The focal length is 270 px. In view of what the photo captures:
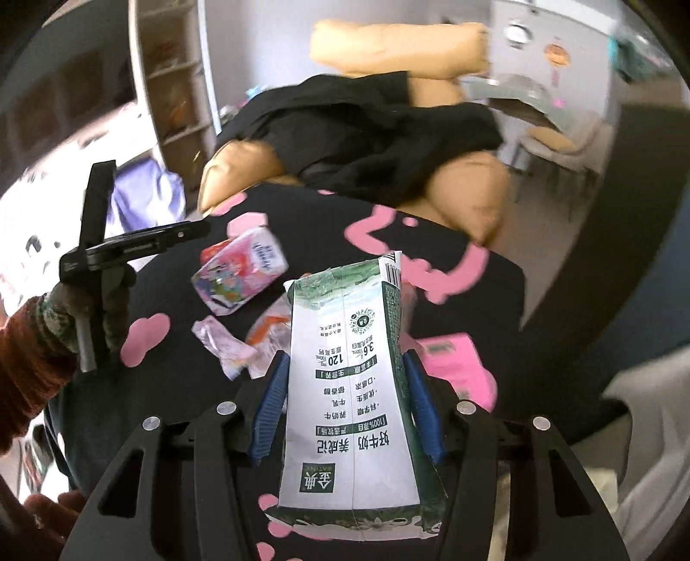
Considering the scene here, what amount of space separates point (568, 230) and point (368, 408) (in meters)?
2.163

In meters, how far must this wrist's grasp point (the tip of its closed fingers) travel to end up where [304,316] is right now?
0.037

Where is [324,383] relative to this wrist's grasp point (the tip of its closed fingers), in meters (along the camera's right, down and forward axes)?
(-0.010, 0.005, -0.016)

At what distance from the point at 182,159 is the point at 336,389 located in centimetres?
195.4

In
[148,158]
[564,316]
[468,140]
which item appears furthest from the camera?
[148,158]

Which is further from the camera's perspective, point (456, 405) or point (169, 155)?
point (169, 155)

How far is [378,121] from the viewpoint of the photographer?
1.729 feet

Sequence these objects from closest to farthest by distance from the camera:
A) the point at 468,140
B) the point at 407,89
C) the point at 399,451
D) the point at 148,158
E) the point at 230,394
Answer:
the point at 399,451 → the point at 230,394 → the point at 468,140 → the point at 407,89 → the point at 148,158

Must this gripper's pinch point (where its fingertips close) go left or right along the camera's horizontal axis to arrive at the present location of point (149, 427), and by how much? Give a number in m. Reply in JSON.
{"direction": "left", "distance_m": 0.062}

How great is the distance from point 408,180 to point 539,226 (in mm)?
1551

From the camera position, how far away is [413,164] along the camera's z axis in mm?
452

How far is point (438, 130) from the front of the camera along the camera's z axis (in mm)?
368

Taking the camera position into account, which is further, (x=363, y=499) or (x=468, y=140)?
(x=468, y=140)

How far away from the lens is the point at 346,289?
0.146 meters

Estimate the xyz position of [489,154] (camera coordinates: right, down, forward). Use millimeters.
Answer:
(256, -243, 381)

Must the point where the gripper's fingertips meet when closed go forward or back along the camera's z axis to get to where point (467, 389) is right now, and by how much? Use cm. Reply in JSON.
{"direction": "forward", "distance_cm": 6.7}

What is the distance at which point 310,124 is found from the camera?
0.493m

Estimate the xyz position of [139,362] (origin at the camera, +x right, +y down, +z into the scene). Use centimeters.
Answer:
(-25.3, 8.8, 24.7)

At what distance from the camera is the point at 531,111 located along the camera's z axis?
1.352 m

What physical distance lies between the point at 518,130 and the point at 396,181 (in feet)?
7.303

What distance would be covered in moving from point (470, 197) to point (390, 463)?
1.358ft

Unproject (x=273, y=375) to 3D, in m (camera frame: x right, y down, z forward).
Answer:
(-0.028, 0.033, 0.098)

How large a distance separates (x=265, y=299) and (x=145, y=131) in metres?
1.623

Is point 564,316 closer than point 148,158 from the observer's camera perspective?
Yes

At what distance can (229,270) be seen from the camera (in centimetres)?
28.5

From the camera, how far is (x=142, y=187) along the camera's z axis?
1.194 metres

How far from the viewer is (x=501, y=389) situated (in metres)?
0.238
